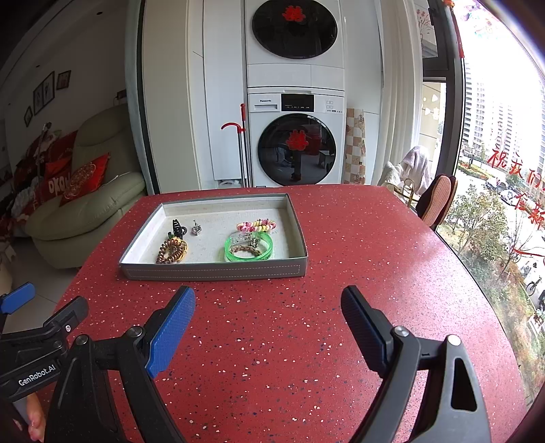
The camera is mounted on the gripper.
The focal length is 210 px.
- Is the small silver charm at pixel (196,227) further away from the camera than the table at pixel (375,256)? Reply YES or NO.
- YES
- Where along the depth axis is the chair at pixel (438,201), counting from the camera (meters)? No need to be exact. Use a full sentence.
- Along the camera's viewing axis, the chair at pixel (438,201) is 0.63 meters out.
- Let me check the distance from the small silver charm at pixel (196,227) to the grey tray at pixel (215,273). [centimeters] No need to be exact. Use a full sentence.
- Between the small silver charm at pixel (196,227) and the grey tray at pixel (215,273), the distance is 14 centimeters.
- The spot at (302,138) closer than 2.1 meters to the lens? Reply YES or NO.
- YES
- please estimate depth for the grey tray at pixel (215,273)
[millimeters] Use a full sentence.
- The camera sees the grey tray at pixel (215,273) at a depth of 281 millimeters.
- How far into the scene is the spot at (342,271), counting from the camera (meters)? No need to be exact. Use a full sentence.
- From where the picture was taken, the spot at (342,271) is about 0.30 meters away.
